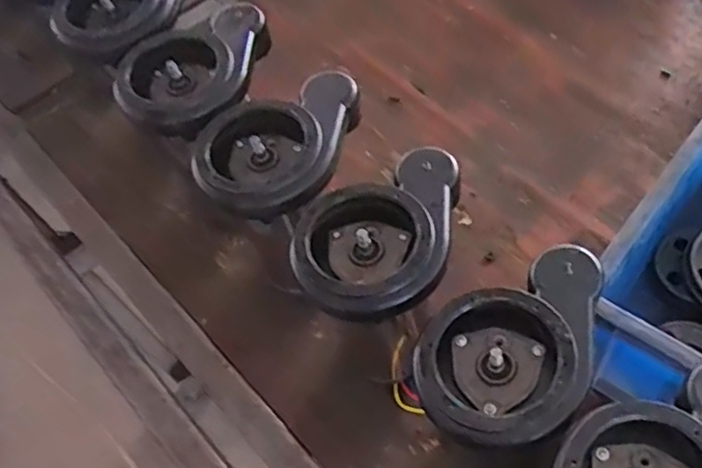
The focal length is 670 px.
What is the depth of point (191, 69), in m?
0.653
